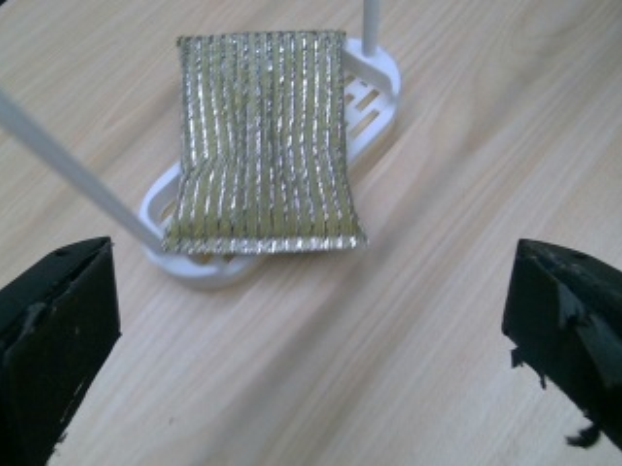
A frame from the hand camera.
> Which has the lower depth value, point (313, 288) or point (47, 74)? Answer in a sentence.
Checking point (313, 288) against point (47, 74), the one with less depth is point (313, 288).
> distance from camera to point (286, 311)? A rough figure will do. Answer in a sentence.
In this image, the depth of point (286, 311) is roughly 21 cm.
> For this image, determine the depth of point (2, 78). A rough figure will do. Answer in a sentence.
The distance from the camera to point (2, 78) comes out to 28 cm.
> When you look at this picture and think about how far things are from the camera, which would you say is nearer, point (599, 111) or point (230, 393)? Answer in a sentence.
In the depth comparison of point (599, 111) and point (230, 393), the closer one is point (230, 393).
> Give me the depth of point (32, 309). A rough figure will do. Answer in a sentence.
The distance from the camera to point (32, 309) comes out to 6 cm.
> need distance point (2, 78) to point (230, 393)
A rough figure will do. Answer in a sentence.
From point (2, 78) to point (230, 393) it is 28 cm.
